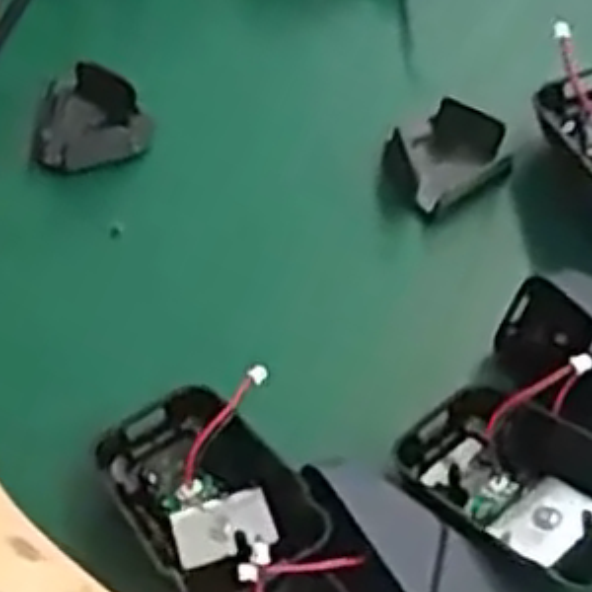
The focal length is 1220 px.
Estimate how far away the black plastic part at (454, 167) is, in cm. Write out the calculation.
Edge pixels: (392, 190), (503, 123)
Physical span ≈ 4.3 cm
Span in pixels = √((503 − 392)² + (190 − 123)²) = 130 px
Depth = focal length × physical span ÷ span in pixels = 1220 × 4.3 ÷ 130 = 40.4 cm
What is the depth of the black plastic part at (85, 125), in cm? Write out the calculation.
Edge pixels: (35, 127), (153, 127)
Physical span ≈ 4.0 cm
Span in pixels = 153 − 35 = 118 px
Depth = focal length × physical span ÷ span in pixels = 1220 × 4.0 ÷ 118 = 41.4 cm
